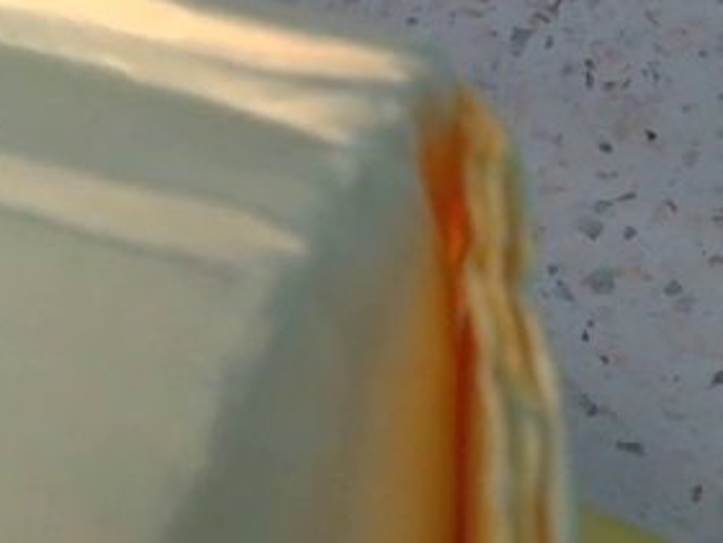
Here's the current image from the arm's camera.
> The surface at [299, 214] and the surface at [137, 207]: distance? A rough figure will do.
1 inch
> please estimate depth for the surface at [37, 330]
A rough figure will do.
5 inches
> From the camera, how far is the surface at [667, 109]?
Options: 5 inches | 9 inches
5 inches
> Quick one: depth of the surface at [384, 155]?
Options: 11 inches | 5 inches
5 inches
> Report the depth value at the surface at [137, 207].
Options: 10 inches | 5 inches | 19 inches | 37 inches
5 inches
